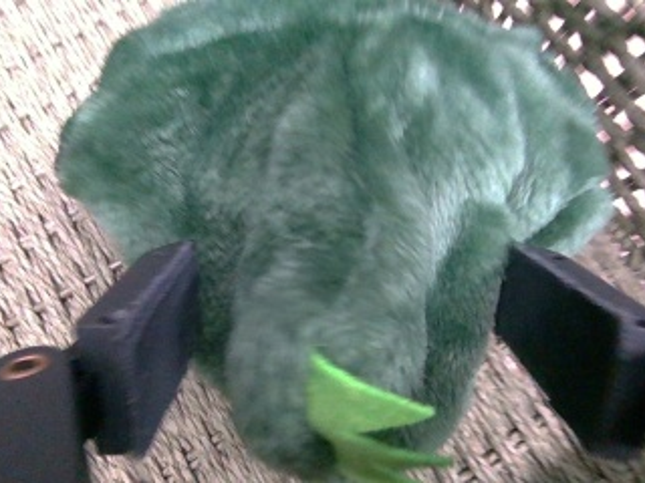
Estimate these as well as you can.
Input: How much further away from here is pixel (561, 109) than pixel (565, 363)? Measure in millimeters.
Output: 21 mm.
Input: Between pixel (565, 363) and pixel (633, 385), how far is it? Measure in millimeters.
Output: 11 mm.
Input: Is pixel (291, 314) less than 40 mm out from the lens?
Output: No.
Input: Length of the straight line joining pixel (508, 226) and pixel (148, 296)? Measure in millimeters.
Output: 70 mm.
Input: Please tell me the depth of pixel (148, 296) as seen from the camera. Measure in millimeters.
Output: 70 mm.
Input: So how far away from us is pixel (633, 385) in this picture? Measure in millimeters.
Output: 67 mm.
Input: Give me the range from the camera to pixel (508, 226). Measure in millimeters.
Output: 90 mm.
